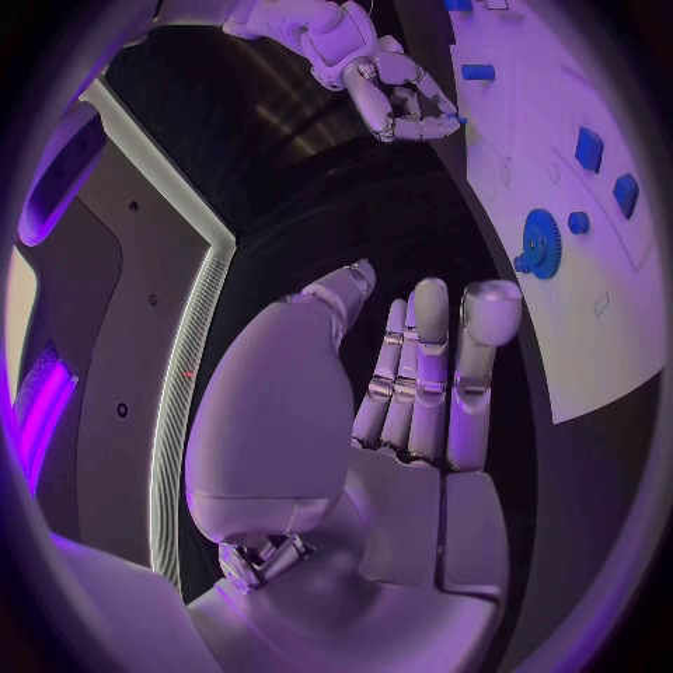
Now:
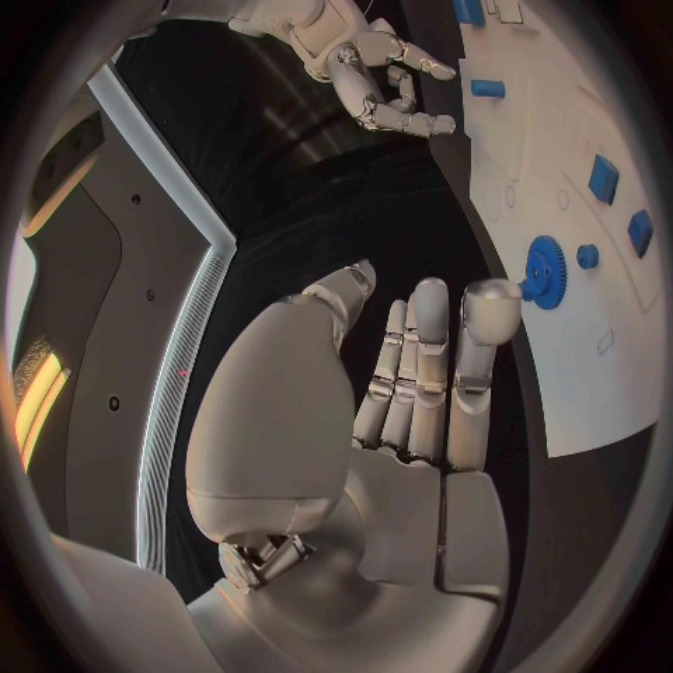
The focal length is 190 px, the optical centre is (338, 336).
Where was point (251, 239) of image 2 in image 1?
[250, 236]
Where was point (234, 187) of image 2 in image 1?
[231, 186]
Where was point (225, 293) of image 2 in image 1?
[226, 292]
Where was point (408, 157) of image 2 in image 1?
[404, 144]
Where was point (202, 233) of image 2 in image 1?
[201, 234]
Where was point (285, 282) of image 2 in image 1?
[285, 277]
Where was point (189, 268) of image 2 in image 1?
[190, 270]
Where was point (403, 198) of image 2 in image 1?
[400, 185]
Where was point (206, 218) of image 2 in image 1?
[204, 219]
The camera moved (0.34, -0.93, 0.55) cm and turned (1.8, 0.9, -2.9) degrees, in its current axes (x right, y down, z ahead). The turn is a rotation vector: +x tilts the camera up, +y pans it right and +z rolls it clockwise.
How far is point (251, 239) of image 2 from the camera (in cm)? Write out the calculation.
Match in image 1: (250, 236)
Lens distortion: too large to triangulate
Depth ≈ 155.5 cm
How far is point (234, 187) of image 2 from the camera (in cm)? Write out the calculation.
Match in image 1: (231, 186)
Lens distortion: too large to triangulate
Depth ≈ 131.0 cm
